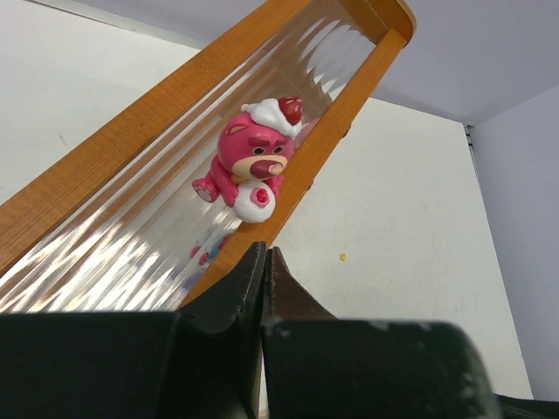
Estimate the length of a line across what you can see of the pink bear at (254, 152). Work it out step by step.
Actual size ≈ 5.9 cm
Opposite edges: (226, 203), (287, 97)
Size in pixels = √((287 − 226)² + (203 − 97)²) = 122 px
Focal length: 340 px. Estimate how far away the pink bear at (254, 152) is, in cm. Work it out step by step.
Depth = focal length × actual size / size in pixels = 340 × 5.9 / 122 = 16.4 cm
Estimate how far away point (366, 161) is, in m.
0.69
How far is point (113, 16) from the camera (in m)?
0.52
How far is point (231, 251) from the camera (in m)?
0.18
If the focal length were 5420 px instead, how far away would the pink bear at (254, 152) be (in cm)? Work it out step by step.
Depth = focal length × actual size / size in pixels = 5420 × 5.9 / 122 = 262.1 cm
